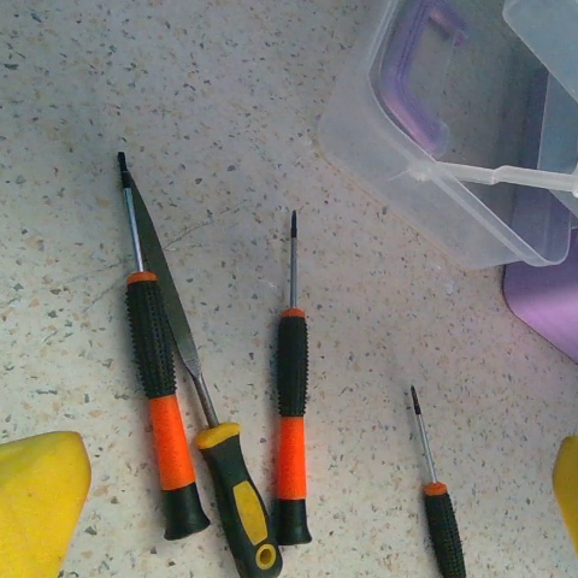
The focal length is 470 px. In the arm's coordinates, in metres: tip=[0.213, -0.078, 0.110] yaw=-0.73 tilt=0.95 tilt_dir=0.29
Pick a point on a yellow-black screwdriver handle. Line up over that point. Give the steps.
Yellow-black screwdriver handle: at (253, 542)
Where the gripper would land: (170, 446)
Error right in the picture: about 0.034 m
Error up in the picture: about -0.033 m
Picture right, in the arm's axes = (cos(yaw), sin(yaw)) = (cos(-0.73), sin(-0.73)) = (0.745, -0.667)
Picture up, in the arm's axes = (-sin(yaw), cos(yaw)) = (0.667, 0.745)
Move = error right * picture right + error up * picture up = 0.034 * (0.745, -0.667) + (-0.033) * (0.667, 0.745) = (0.003, -0.047) m
Goal = tip + move = (0.213, -0.078) + (0.003, -0.047) = (0.216, -0.125) m
Distance to move = sqrt(0.003^2 + (-0.047)^2) = 0.047 m
Lined up before the move (within 0.02 m)? 0.047 >= 0.02, so no
